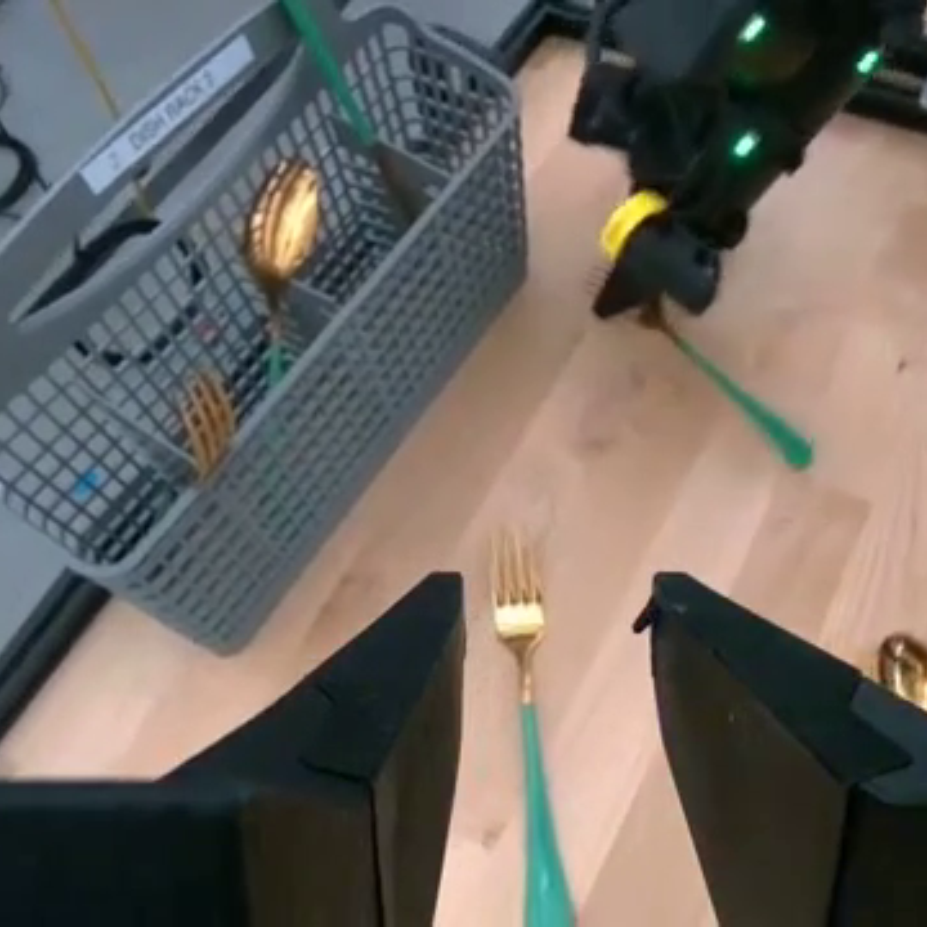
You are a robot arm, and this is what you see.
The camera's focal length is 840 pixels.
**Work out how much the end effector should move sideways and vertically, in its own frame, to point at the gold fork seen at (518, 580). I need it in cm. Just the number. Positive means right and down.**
[0.5, 15.3]

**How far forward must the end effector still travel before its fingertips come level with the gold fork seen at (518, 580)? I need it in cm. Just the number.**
30.5

